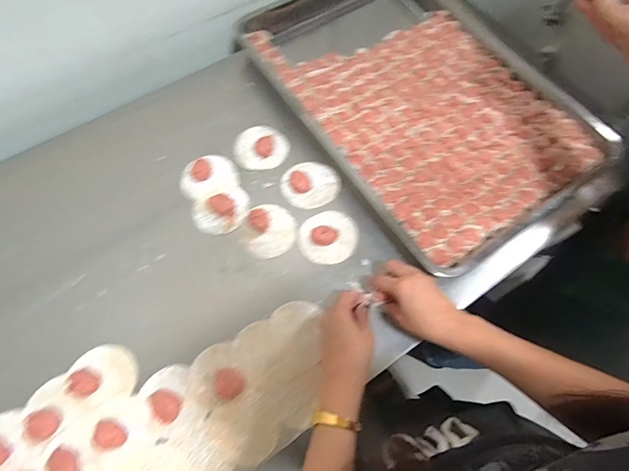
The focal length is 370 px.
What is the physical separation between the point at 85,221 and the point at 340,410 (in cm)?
45.8

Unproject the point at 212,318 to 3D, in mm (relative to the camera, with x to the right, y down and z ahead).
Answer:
(-146, 119, 525)

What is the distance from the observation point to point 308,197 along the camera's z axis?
0.59 m

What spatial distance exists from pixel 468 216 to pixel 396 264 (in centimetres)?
15.4

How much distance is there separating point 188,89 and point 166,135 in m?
0.10

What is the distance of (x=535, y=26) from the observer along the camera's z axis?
0.76 meters

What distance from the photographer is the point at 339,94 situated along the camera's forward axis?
2.094 feet

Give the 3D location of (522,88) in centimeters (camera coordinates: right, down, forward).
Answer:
(36.1, -25.4, 63.9)

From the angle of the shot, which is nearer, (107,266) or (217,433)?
(217,433)

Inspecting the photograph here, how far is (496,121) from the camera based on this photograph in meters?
0.62

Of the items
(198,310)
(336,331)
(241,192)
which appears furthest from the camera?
(241,192)

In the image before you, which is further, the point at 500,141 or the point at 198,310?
the point at 500,141

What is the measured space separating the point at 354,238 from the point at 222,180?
227 mm

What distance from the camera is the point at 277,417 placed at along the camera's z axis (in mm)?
463

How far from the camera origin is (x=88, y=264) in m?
0.54

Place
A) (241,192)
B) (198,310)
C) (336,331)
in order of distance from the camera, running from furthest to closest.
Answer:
(241,192) > (198,310) > (336,331)

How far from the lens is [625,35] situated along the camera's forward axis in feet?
1.31

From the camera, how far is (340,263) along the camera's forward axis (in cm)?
55.6

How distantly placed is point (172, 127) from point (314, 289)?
0.36 metres

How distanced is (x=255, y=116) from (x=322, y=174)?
159 mm

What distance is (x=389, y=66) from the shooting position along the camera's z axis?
0.65 metres

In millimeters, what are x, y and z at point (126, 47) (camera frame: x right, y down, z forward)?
(-380, -380, 745)
